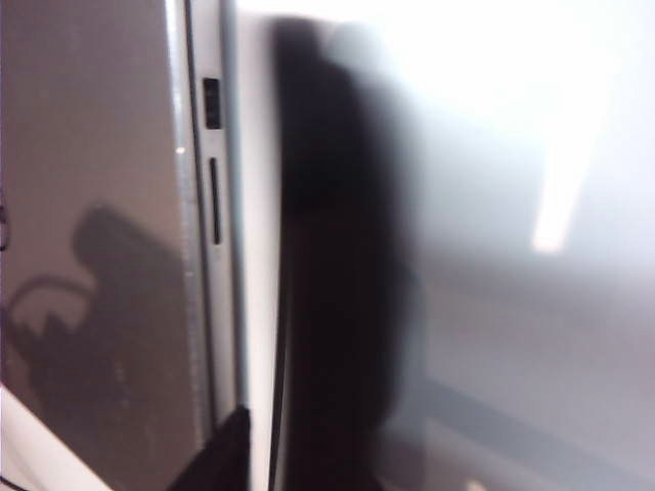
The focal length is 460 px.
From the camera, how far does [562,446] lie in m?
0.102

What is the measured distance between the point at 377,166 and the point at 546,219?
0.041m

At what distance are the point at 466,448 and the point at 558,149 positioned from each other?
7.5 centimetres

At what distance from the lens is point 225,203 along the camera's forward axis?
14.1cm

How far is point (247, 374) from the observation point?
0.158m

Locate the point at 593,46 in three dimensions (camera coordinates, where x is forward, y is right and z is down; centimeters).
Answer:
(8.4, 4.7, -3.6)

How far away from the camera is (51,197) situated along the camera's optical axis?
201mm

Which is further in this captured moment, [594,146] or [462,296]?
[462,296]

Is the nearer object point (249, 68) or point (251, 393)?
point (249, 68)

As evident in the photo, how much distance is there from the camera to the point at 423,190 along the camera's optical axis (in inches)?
4.34

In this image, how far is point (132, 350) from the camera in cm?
18.0

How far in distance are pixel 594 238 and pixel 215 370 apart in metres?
0.118

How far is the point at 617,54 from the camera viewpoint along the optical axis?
82 millimetres

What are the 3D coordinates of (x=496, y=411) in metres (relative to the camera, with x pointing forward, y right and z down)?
(0.110, 0.038, 0.039)

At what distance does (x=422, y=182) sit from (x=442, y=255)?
1.8 centimetres

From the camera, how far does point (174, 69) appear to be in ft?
0.425

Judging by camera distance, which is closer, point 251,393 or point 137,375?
point 251,393
